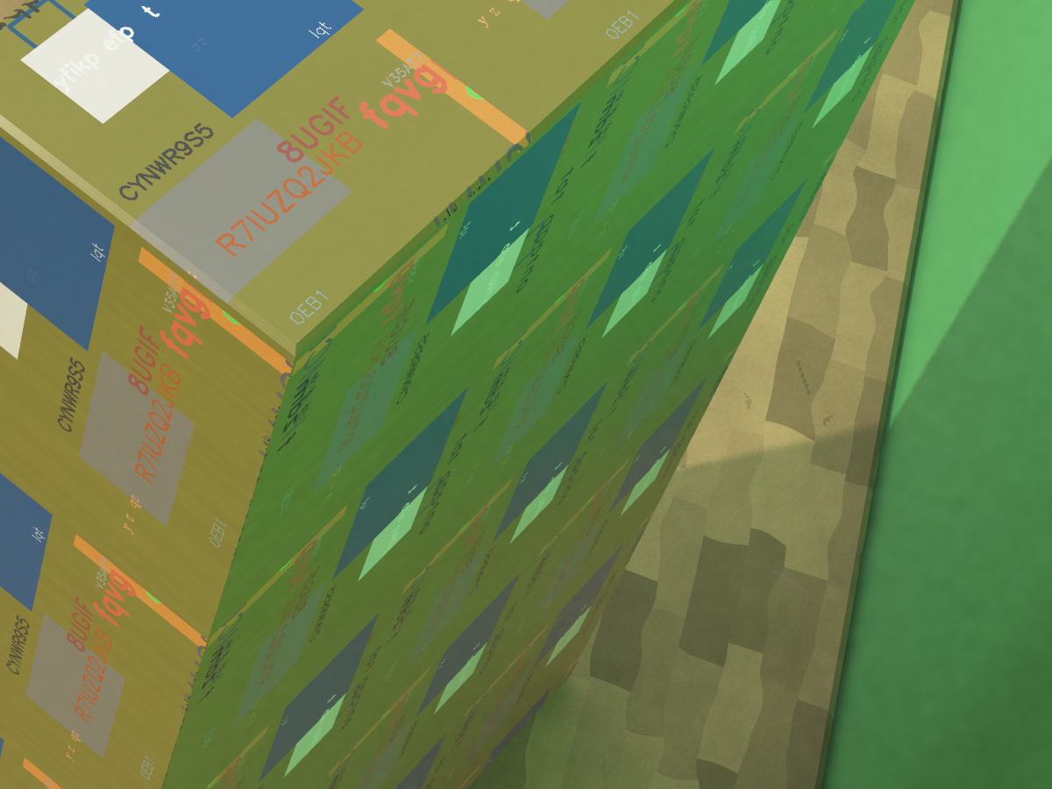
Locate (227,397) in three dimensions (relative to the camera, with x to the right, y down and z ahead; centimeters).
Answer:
(-3.4, 0.0, 35.3)

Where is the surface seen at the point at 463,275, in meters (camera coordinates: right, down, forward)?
(-0.008, -0.015, 0.380)

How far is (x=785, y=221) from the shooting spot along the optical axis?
0.553 meters

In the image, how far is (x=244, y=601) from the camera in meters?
0.394

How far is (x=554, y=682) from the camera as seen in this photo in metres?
0.690

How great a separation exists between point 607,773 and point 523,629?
10.0cm

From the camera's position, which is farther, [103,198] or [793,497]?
[793,497]

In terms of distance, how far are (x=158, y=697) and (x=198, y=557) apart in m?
0.036

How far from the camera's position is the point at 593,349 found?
0.480m

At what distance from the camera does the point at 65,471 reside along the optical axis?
38.7 cm

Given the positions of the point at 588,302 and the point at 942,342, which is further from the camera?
the point at 942,342

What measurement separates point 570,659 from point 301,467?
320 mm

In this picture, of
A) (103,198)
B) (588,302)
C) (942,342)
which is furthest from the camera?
(942,342)

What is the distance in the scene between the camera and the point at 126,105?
35.3 centimetres

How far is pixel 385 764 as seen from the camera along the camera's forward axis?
56.8 centimetres

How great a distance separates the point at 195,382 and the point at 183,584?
0.129 feet

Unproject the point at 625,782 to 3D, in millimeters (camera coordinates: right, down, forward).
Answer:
(22, 87, 694)

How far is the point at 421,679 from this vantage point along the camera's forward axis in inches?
21.34

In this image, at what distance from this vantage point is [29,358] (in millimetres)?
375

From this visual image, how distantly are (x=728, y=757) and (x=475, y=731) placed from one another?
88mm

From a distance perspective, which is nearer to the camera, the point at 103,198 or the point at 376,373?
the point at 103,198

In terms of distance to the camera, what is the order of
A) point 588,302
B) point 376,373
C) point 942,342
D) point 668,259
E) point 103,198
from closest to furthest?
point 103,198
point 376,373
point 588,302
point 668,259
point 942,342

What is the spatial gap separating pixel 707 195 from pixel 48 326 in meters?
0.140
